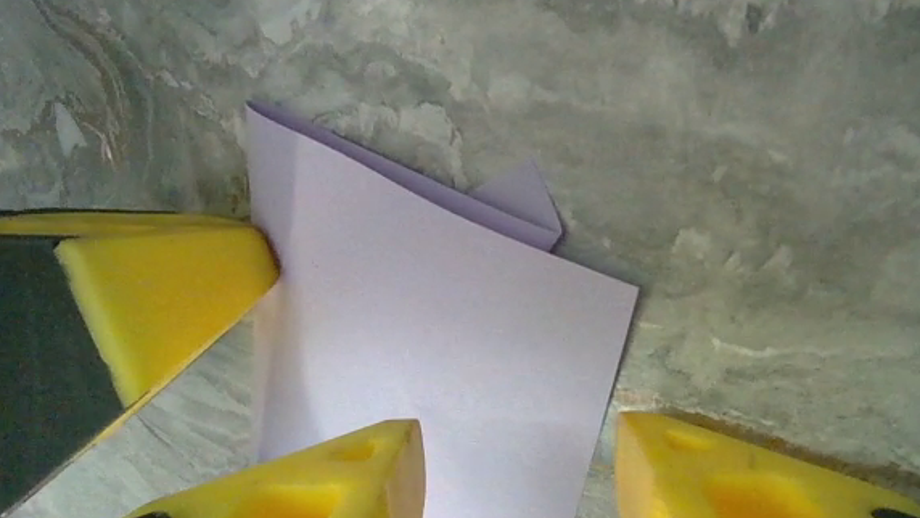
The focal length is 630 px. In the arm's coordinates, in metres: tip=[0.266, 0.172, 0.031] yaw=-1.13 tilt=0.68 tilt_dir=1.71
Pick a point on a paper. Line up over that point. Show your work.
Paper: at (423, 312)
Going straight down, the gripper lands at: (582, 394)
Offset right in the picture ≈ -0.036 m
Offset up in the picture ≈ 0.006 m
Picture right, in the arm's axes = (cos(yaw), sin(yaw)) = (cos(-1.13), sin(-1.13)) = (0.427, -0.904)
Picture up, in the arm's axes = (-sin(yaw), cos(yaw)) = (0.904, 0.427)
Move = offset right * picture right + offset up * picture up = -0.036 * (0.427, -0.904) + 0.006 * (0.904, 0.427) = (-0.010, 0.035) m
New position = tip + move = (0.266, 0.172) + (-0.010, 0.035) = (0.256, 0.207) m
Distance to move = sqrt((-0.010)^2 + 0.035^2) = 0.036 m
Lined up to begin with (within 0.02 m)? 0.036 >= 0.02, so no
